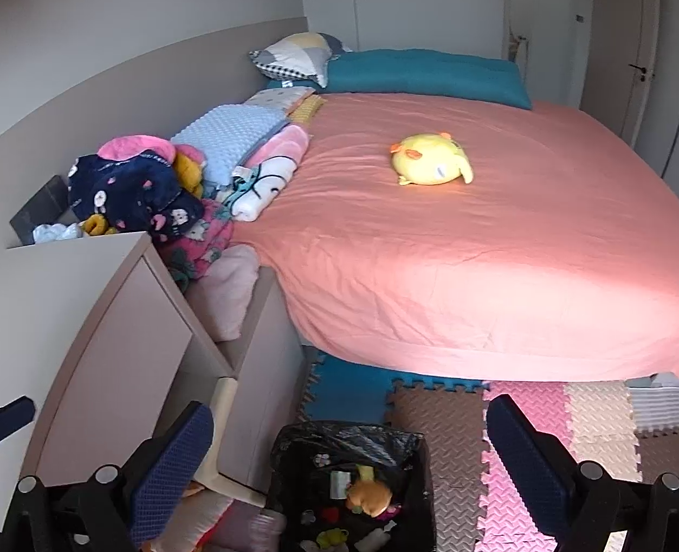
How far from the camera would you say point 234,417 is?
21.50 inches

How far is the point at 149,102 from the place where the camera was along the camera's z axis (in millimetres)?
837

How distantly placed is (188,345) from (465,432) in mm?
756

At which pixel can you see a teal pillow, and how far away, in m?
(422, 75), 1.451 m

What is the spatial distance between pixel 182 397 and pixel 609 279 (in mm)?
940

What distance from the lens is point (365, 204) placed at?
0.81 metres

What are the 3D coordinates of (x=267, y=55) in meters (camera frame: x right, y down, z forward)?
(-0.372, -1.149, 1.416)

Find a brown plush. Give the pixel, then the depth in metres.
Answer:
(368,494), 0.695 metres

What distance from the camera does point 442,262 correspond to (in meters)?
0.68

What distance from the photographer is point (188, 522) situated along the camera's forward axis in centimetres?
57.4

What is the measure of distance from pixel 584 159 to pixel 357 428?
1.24 m

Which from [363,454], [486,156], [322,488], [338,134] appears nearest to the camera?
[363,454]

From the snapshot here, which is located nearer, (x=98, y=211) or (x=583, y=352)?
(x=98, y=211)

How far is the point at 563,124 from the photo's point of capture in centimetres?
124.2

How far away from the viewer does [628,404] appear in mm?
750

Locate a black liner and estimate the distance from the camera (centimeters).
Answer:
[347, 438], 65.9 centimeters

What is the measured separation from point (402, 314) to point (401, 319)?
1.9 centimetres

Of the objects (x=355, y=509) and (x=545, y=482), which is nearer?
(x=545, y=482)

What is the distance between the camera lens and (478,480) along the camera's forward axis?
704 mm

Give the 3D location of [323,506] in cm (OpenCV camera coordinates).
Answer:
(-4.6, 58.0, 69.6)
